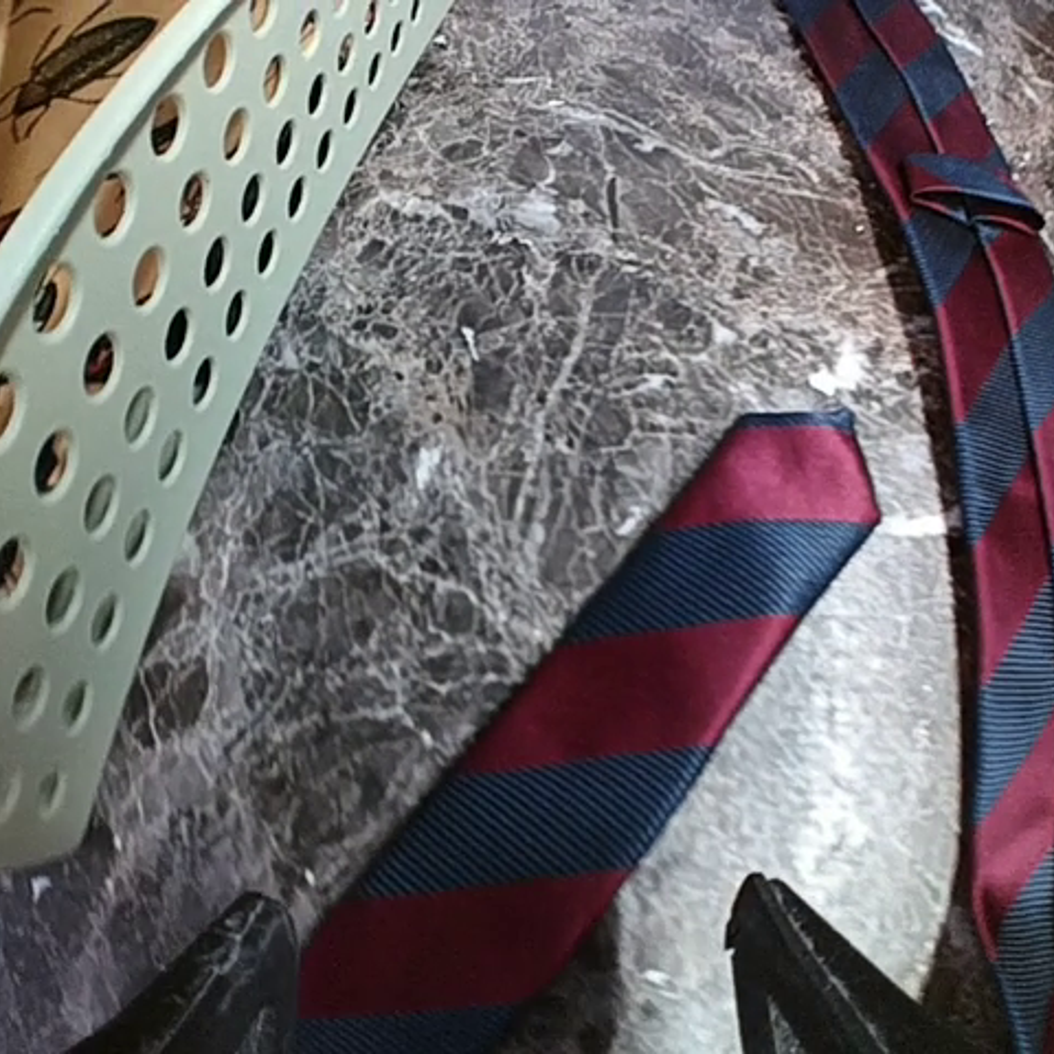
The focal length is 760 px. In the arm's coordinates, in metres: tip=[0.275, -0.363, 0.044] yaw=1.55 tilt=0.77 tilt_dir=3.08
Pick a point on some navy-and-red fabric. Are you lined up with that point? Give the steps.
Navy-and-red fabric: at (468, 912)
Spot straight below the gripper: (509, 905)
Gap right in the image ≈ -0.007 m
Gap up in the image ≈ -0.001 m
Image right, in the arm's axes = (cos(yaw), sin(yaw)) = (cos(1.55), sin(1.55)) = (0.021, 1.000)
Image up, in the arm's axes = (-sin(yaw), cos(yaw)) = (-1.000, 0.021)
Move = gap right × image right + gap up × image up = -0.007 × (0.021, 1.000) + (-0.001) × (-1.000, 0.021) = (0.001, -0.007) m
New position = tip + move = (0.275, -0.363) + (0.001, -0.007) = (0.276, -0.370) m
Length of the move = √(0.001² + (-0.007)²) = 0.007 m
Lined up (within 0.02 m)? 0.007 < 0.02, so yes
